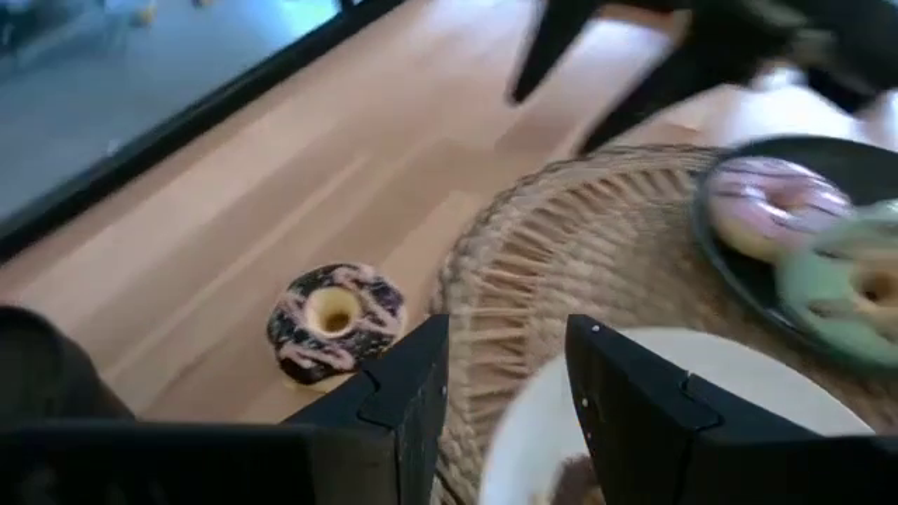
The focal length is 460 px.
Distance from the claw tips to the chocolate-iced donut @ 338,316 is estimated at 0.178 m.
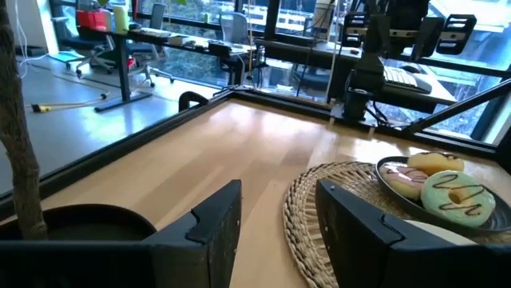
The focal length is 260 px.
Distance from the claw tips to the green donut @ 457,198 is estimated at 0.378 m.
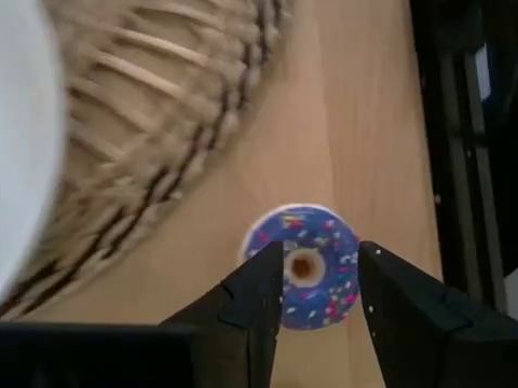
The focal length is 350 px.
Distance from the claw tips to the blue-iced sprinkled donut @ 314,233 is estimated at 0.014 m.
